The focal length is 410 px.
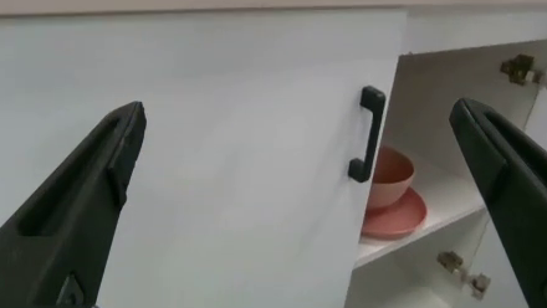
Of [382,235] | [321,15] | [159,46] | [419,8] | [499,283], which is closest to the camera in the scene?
[159,46]

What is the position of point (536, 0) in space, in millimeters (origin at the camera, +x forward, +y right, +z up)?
(483, 319, 187)

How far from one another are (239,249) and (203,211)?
68 millimetres

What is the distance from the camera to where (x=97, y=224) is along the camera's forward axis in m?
0.09

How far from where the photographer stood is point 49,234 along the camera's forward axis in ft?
0.27

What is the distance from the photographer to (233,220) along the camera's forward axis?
1.205ft

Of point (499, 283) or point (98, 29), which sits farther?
point (499, 283)

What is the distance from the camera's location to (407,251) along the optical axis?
936 millimetres

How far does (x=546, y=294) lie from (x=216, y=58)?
0.795ft

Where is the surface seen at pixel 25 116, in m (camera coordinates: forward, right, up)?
(0.232, -0.143, 0.022)

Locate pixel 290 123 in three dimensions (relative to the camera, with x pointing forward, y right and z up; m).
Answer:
(0.356, 0.014, 0.027)

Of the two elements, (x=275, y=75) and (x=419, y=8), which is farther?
(x=419, y=8)

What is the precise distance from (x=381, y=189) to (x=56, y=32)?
19.56 inches

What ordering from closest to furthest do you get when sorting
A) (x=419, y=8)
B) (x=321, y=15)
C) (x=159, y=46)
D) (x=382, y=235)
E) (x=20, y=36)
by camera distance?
(x=20, y=36)
(x=159, y=46)
(x=321, y=15)
(x=419, y=8)
(x=382, y=235)

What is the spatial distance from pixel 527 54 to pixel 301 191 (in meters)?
0.49

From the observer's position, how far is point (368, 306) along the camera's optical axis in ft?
2.81

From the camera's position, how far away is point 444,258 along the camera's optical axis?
856 millimetres

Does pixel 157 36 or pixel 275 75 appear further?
pixel 275 75

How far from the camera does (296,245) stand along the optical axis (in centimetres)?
44.0

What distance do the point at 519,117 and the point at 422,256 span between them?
1.231 feet

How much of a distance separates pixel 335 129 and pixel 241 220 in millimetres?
124

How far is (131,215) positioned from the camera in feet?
0.99

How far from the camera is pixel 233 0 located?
0.871 feet
